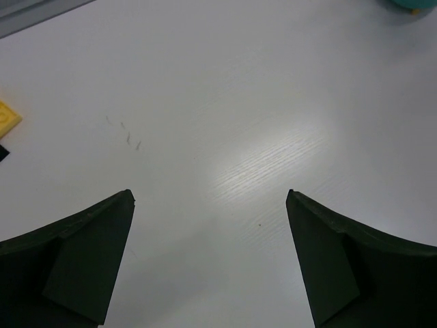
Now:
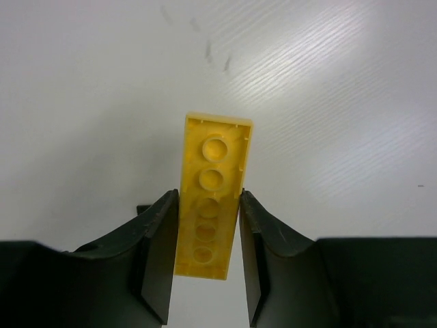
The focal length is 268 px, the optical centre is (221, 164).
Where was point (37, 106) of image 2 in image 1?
[25, 162]
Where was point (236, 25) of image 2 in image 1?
[144, 127]
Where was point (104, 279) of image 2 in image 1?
on the gripper
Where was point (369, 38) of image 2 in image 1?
[218, 136]
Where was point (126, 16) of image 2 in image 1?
[86, 119]
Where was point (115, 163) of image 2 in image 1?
[62, 198]
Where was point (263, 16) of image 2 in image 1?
[159, 123]
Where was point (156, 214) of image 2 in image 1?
on the gripper
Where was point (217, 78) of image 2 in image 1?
[131, 153]
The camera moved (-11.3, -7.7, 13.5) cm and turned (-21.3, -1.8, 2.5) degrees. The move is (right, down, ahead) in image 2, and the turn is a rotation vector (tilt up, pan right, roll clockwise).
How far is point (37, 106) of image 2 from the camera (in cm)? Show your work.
In image 1: (25, 162)
Lens distortion: small
Corrected for the turn = (25, 162) rotated by (21.3, 1.8, -2.5) degrees = (23, 68)
Disparity in y = 68 − 106 = -38 px
Pixels from centre = 68 − 164 = -96 px
Depth = (focal length × move down − pixels from centre × move ahead) / disparity = (268 × (-7.7) − (-96) × 13.5) / (-38) = (-2063.6 − (-1296)) / (-38) = -767.6 / (-38) = 20.2 cm
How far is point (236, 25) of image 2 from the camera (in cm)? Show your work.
In image 1: (144, 127)
Lens distortion: small
Corrected for the turn = (144, 127) rotated by (21.3, 1.8, -2.5) degrees = (140, 19)
Disparity in x = 140 − 236 = -96 px
Pixels from centre = 140 − 221 = -81 px
Depth = (focal length × move right − pixels from centre × move ahead) / disparity = (268 × (-11.3) − (-81) × 13.5) / (-96) = (-3028.4 − (-1093.5)) / (-96) = -1934.9 / (-96) = 20.2 cm
